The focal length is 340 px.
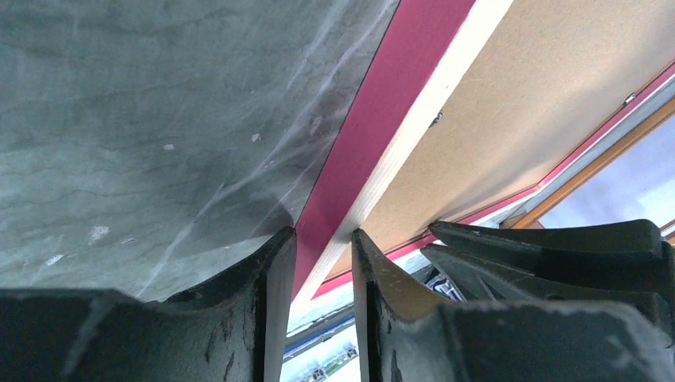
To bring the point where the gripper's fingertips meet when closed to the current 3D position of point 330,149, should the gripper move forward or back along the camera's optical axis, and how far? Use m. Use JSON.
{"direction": "back", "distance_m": 0.026}

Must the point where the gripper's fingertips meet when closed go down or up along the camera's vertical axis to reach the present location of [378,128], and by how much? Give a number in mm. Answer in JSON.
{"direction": "up", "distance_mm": 37}

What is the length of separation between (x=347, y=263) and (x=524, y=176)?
0.646 feet

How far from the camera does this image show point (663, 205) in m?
0.621

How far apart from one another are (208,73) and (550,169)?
1.210 feet

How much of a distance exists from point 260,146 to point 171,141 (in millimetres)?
26

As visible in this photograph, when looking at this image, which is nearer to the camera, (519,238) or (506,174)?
(519,238)

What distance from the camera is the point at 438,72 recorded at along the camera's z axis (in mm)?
89

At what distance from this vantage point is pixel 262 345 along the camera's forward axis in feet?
0.270

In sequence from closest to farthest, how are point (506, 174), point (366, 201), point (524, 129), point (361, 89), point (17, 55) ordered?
point (17, 55) → point (361, 89) → point (366, 201) → point (524, 129) → point (506, 174)

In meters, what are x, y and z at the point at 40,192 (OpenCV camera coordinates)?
(-0.064, 0.000, 0.073)

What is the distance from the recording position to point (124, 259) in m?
0.107

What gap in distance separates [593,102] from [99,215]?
0.294m

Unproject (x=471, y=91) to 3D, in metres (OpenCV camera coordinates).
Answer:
(0.052, -0.039, 0.132)

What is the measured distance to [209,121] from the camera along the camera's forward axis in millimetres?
84

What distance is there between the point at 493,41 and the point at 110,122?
0.374 ft

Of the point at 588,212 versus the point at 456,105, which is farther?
the point at 588,212

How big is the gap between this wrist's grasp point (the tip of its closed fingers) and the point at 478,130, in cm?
9.0

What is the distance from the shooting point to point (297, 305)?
0.609 feet

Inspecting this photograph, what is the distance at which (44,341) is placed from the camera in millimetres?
31

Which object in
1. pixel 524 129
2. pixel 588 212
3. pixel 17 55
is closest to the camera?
pixel 17 55

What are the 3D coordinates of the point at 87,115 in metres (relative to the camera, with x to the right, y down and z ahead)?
(-0.049, -0.015, 0.066)

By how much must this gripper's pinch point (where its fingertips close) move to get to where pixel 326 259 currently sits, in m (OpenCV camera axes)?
(0.002, 0.012, 0.007)

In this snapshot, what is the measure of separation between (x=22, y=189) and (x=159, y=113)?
3.2 cm

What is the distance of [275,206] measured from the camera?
132 mm

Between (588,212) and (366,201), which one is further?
(588,212)

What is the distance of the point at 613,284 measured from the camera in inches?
7.54
